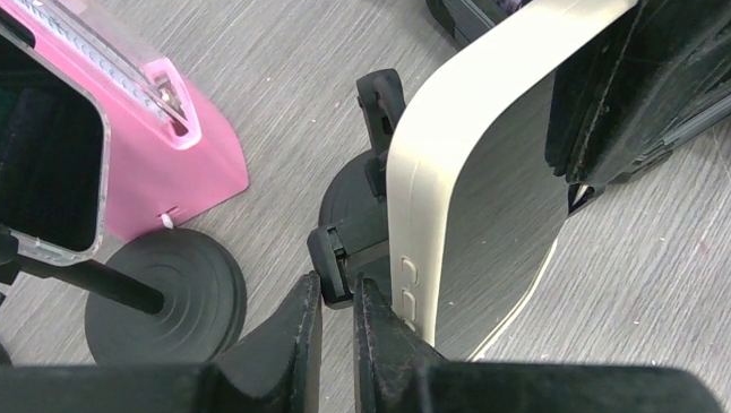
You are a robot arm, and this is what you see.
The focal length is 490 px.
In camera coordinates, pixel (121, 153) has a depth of 281 millimetres.
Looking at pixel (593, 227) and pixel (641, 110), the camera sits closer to pixel (641, 110).
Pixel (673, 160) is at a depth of 329 millimetres.
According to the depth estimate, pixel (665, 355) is 284 millimetres from the camera.
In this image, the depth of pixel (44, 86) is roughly 181 millimetres.
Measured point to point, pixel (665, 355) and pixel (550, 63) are 277 millimetres apart.
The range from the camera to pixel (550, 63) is 73 millimetres.
